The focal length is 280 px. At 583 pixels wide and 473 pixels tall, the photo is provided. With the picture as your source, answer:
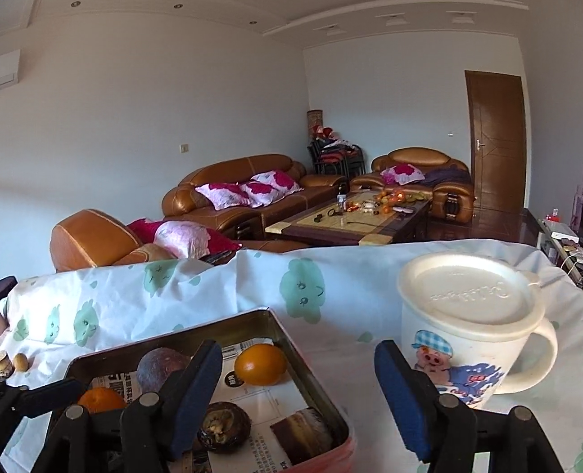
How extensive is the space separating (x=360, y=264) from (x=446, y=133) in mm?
4113

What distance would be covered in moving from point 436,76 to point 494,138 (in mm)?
1219

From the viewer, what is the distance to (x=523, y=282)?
0.423 ft

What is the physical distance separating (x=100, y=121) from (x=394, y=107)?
3797 mm

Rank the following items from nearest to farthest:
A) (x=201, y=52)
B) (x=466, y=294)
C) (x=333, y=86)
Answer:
(x=466, y=294) → (x=201, y=52) → (x=333, y=86)

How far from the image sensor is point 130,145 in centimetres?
222.4

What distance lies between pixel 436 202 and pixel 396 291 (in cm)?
303.0

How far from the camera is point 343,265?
266 mm

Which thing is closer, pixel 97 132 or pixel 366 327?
pixel 366 327

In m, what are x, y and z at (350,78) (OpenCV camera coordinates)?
(0.926, -2.584, 3.873)

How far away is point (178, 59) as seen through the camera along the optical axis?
8.029 feet

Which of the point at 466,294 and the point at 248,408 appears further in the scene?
the point at 248,408

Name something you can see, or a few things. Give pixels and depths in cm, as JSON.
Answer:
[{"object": "lidded mug", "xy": [469, 321], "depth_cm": 11.0}]

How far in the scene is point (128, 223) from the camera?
7.547ft

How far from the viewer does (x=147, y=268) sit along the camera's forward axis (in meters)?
0.302

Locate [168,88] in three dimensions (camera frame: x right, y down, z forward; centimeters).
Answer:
(-129.6, -162.1, 243.6)

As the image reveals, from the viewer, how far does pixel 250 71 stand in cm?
331.0

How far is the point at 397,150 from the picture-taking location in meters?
3.684
